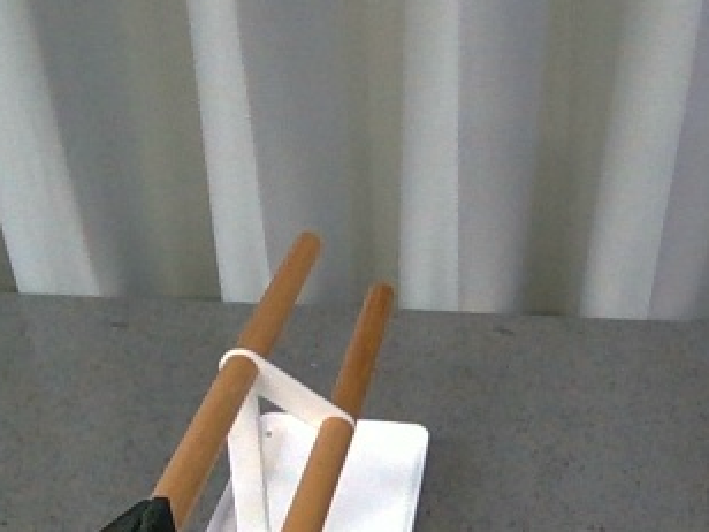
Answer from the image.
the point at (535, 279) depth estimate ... 27.7 in
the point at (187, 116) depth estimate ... 26.8 in
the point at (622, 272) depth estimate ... 26.1 in
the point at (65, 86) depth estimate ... 26.0 in
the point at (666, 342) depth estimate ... 26.0 in
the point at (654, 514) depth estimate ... 19.3 in
